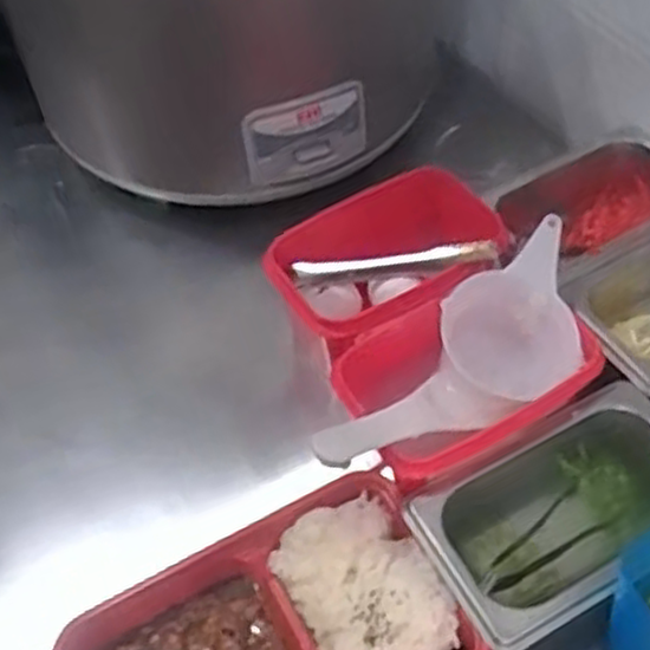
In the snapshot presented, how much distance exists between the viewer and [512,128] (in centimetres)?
80.3

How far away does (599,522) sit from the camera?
526mm

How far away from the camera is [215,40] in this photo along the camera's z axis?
812mm

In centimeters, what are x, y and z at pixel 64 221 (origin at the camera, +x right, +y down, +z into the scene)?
(-21.8, -8.7, 73.8)

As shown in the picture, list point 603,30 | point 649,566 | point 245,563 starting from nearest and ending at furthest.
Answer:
point 649,566
point 245,563
point 603,30

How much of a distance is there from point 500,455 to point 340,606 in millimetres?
129

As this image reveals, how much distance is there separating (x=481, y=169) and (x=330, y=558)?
413 millimetres

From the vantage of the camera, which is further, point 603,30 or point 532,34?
point 532,34

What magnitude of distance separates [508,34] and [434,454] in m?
0.476

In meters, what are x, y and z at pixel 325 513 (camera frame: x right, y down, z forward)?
(0.001, 0.114, 0.527)

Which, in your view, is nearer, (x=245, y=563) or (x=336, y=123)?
(x=245, y=563)

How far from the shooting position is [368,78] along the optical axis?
0.902 m

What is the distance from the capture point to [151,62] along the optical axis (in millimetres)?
808

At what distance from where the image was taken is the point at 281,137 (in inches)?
25.84

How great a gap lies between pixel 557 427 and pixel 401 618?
0.151 m

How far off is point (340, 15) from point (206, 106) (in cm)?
16.6

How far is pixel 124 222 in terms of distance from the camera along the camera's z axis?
720mm

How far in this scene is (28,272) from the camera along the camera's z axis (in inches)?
29.00

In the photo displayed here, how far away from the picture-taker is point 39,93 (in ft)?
2.762

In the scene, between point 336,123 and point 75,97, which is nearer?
point 336,123

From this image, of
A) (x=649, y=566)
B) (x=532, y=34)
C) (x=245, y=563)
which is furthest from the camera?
(x=532, y=34)

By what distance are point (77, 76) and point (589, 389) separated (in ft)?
1.819

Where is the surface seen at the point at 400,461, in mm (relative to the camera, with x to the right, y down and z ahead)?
(43, 79, 498)
